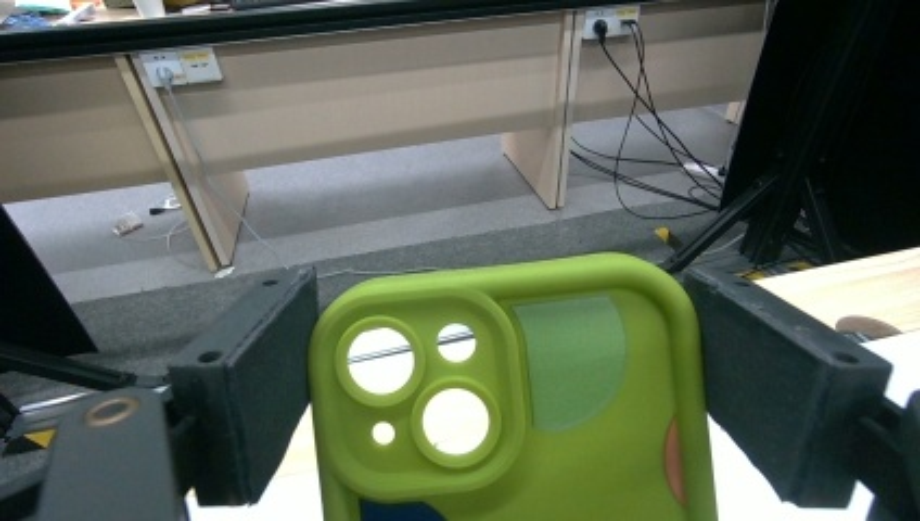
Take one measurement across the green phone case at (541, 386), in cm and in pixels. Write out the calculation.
Actual size ≈ 7.3 cm
Edges: (313, 386), (701, 386)
Apparent size = 701 − 313 = 388 px
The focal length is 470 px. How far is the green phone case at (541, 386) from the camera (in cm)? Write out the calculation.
Distance from the camera = focal length × actual size / apparent size = 470 × 7.3 / 388 = 8.8 cm
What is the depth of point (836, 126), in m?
1.15
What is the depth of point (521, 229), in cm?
167.3
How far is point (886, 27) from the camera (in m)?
1.01
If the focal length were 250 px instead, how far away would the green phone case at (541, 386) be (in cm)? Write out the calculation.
Distance from the camera = focal length × actual size / apparent size = 250 × 7.3 / 388 = 4.7 cm
